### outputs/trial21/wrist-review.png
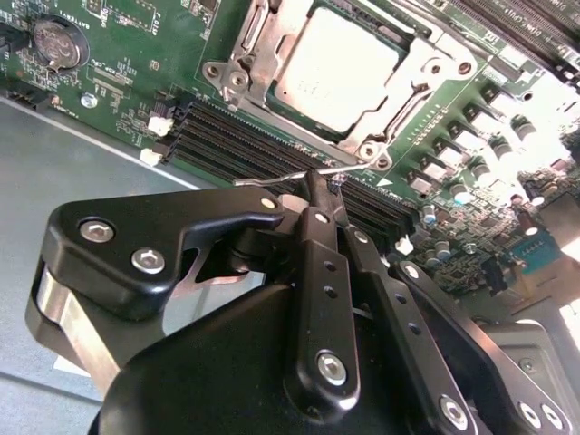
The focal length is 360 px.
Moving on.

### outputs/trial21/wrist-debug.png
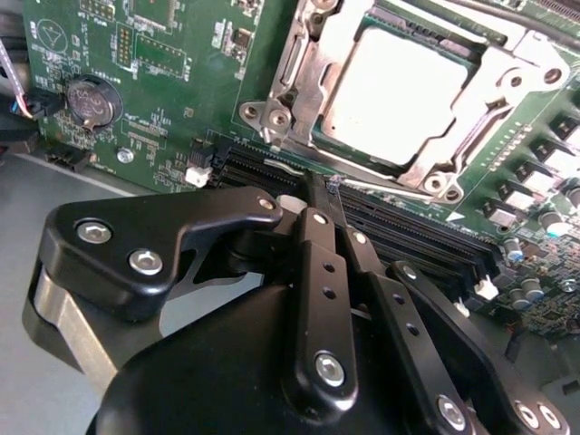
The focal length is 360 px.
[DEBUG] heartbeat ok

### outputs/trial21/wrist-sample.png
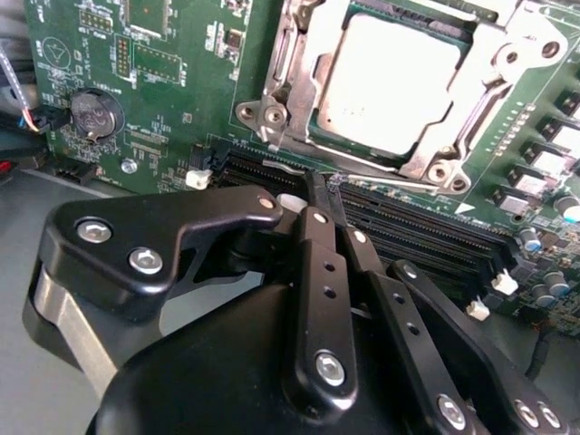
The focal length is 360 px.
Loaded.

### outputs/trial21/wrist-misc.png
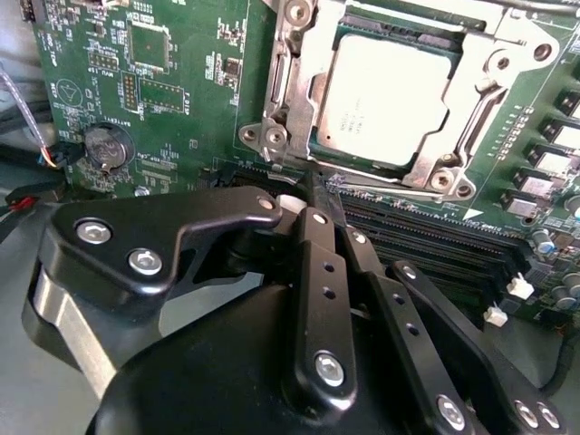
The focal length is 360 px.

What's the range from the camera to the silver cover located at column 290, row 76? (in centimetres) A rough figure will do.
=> 13
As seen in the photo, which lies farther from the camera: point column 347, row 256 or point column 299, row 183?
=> point column 299, row 183
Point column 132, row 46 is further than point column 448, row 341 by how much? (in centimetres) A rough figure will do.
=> 5
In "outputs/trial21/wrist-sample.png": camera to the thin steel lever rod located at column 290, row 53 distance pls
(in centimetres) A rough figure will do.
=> 13
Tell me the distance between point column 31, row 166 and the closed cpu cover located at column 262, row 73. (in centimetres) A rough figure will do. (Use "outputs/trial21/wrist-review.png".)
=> 12
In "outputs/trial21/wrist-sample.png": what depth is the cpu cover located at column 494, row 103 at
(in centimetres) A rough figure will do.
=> 13
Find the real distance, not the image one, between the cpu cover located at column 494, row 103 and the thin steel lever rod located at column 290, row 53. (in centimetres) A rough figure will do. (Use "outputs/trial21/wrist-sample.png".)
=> 7
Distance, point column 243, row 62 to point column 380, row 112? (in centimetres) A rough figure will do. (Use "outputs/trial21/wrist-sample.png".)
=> 6
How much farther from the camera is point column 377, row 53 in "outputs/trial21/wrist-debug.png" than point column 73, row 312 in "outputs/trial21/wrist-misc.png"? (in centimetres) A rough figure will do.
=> 5
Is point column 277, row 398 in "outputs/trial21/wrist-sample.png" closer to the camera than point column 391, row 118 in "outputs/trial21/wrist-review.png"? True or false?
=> true
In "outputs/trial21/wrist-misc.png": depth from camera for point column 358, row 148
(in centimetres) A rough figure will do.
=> 14
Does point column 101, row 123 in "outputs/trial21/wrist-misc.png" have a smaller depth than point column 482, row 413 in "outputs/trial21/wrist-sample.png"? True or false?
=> false
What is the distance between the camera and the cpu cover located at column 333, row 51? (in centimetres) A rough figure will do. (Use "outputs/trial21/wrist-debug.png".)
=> 12
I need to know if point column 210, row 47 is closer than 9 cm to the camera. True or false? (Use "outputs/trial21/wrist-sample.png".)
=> false
